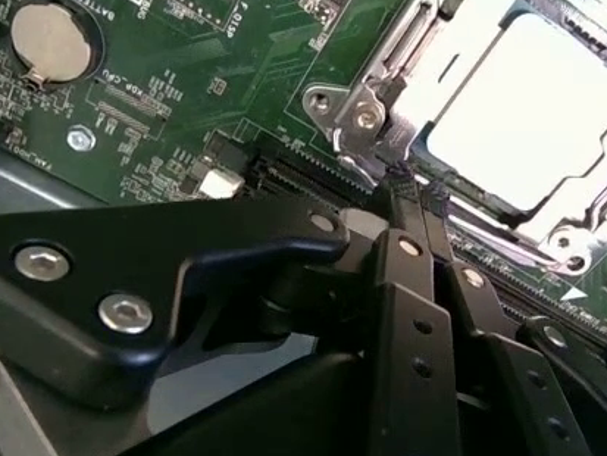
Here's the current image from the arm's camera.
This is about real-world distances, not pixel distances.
Question: Distance, the point at (182,266) to the point at (529,106)? Tell me briefly.
Answer: Straight line: 10.2 centimeters.

Question: How long would a straight line from the point at (394,69) to the point at (25,227) be? Tell me briefly.
Answer: That's roughly 9.8 centimeters.

Question: Estimate, in the real 3D scene, the distance from the point at (190,447) to the point at (563,362). Tell me briefly.
Answer: About 7.1 centimeters.

Question: How far away from the viewer does the point at (190,447) sit? Tell me briefly.
Answer: Estimated at 6.5 centimeters.

